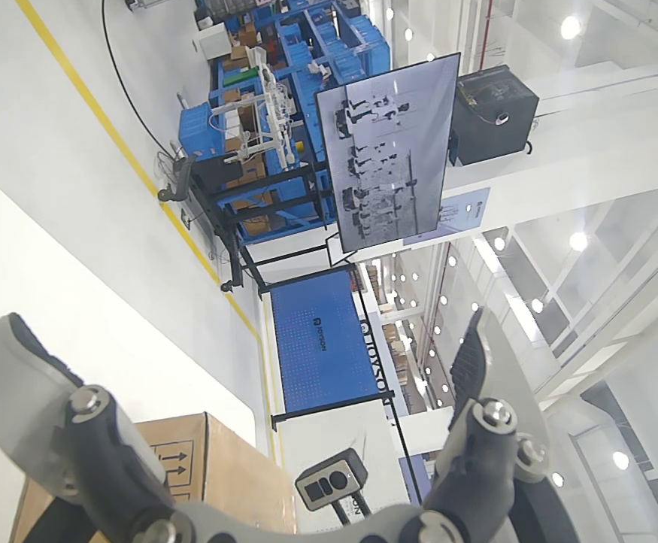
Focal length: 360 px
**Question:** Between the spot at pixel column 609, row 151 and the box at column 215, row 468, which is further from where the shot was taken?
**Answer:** It would be the spot at pixel column 609, row 151.

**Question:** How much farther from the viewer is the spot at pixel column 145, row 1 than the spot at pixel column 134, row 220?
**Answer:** The spot at pixel column 145, row 1 is 0.68 m farther back.

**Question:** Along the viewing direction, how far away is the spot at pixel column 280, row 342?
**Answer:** Around 3.62 m.

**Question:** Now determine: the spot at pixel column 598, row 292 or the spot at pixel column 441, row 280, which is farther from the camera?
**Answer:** The spot at pixel column 441, row 280 is the more distant one.

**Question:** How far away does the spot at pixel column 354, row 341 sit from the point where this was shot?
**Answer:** Around 3.52 m.

